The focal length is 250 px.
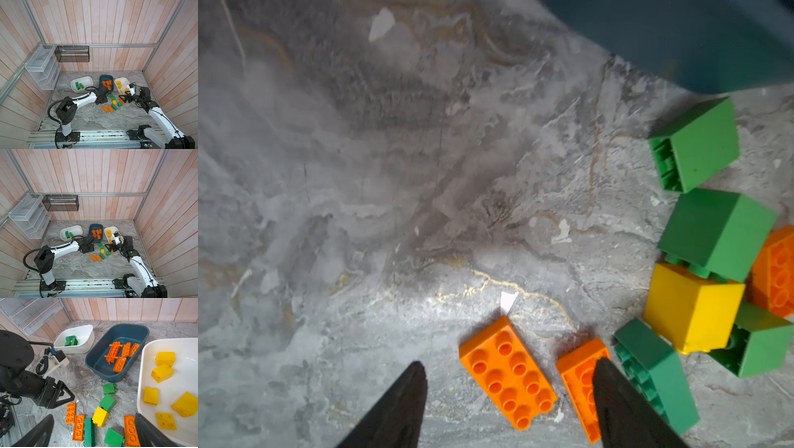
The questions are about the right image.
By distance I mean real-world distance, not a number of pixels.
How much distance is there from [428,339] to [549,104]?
0.13 metres

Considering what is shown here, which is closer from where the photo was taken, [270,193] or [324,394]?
[270,193]

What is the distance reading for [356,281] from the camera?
0.12m

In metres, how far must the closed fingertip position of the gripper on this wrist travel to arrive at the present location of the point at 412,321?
0.06

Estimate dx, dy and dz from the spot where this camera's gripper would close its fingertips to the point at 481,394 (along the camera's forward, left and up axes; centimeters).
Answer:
(6.0, 1.3, -4.5)

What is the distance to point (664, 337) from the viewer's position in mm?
160

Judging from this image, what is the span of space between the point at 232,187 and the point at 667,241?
216mm

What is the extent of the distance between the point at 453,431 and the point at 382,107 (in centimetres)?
17.4

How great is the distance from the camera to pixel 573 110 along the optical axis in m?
0.12

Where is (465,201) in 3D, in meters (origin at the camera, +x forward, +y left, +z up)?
(0.124, 0.014, 0.010)

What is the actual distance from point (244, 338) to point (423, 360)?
0.265 feet

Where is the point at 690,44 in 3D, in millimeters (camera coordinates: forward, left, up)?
(84, -67, 57)

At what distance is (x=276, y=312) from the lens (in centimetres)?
11.9

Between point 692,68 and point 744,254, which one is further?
point 744,254

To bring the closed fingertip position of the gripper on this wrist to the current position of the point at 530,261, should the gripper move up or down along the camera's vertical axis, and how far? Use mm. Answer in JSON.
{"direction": "up", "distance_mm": 34}

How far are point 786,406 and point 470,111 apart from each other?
0.38 metres

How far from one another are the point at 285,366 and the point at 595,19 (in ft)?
0.65

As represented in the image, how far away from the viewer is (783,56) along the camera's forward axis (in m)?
0.07

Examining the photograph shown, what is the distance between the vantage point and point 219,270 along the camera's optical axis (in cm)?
11.2

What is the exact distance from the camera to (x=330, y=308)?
12.4cm

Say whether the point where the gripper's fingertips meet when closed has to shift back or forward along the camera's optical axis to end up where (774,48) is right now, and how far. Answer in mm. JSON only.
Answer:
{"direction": "back", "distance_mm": 24}

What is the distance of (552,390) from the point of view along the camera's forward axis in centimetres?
15.1

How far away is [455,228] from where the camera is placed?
0.13m

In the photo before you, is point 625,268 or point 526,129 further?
point 625,268

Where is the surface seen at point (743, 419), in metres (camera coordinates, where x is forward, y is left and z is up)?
(0.215, -0.230, -0.169)
